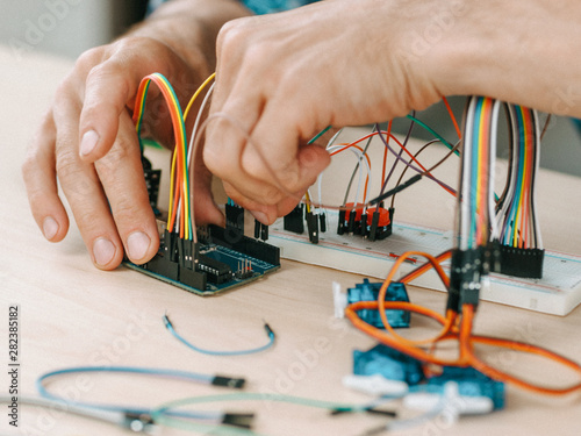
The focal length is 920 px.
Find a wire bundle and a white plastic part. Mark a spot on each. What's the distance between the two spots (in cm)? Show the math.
Wire bundle: at (180, 151), depth ≈ 43.1 cm
White plastic part: at (450, 401), depth ≈ 34.6 cm
Difference across the image ≈ 15.0 cm
Depth difference = 43.1 - 34.6 = 8.5 cm
Straight-line distance = √(difference across the image² + depth difference²) = √(15.0² + 8.5²) = 17.2 cm
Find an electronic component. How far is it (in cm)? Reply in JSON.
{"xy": [210, 261], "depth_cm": 45.0}
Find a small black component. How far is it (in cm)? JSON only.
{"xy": [244, 245], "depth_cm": 48.1}
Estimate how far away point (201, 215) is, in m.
0.516
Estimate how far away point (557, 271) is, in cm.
45.4
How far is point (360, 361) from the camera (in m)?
0.368
